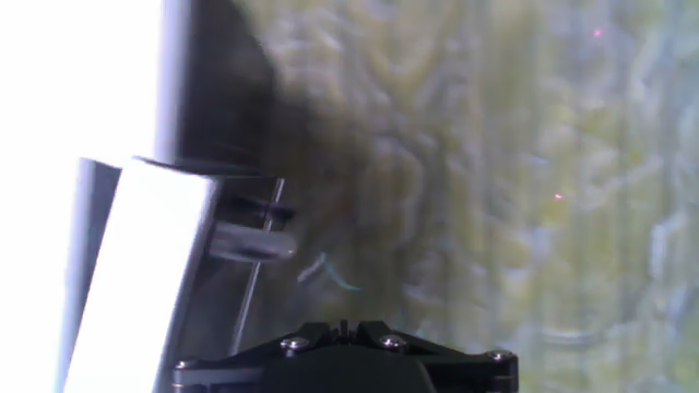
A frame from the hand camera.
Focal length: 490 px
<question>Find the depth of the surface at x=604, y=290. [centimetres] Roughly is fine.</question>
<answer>43 centimetres from the camera.</answer>
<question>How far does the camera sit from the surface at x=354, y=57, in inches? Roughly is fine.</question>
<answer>About 16 inches from the camera.</answer>
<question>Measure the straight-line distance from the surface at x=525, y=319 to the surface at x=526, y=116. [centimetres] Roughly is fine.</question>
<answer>Straight line: 18 centimetres.</answer>
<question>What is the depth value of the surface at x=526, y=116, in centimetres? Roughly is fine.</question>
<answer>Roughly 42 centimetres from the viewpoint.</answer>
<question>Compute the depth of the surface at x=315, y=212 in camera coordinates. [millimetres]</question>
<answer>Around 418 millimetres.</answer>
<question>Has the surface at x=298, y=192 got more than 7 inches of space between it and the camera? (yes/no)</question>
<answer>yes</answer>
